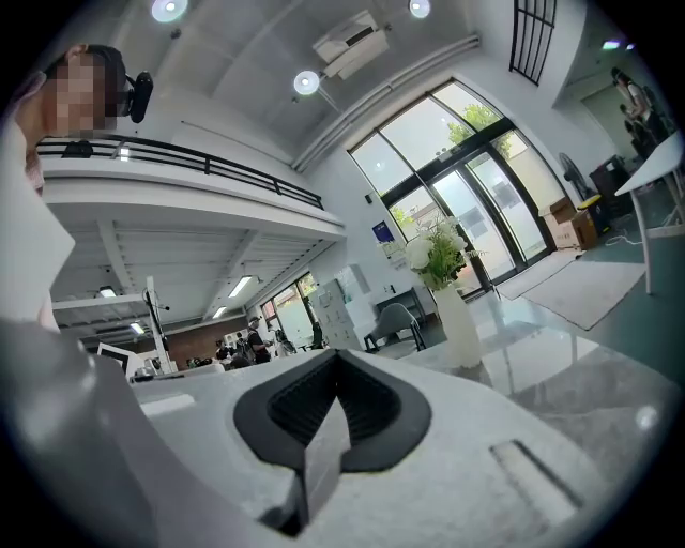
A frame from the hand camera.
Tell me how far into the scene point (343, 180) sits, measured from the camera.
3.61 metres
So how far is point (468, 352) from the vase located at (457, 320)?
0.08 metres
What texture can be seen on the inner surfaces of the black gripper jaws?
The inner surfaces of the jaws have a ridged texture.
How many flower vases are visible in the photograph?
There is one flower vase visible.
what is distance of the vase located at (457, 320) to the camera
0.31 metres
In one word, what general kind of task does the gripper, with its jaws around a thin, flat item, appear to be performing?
Grasping
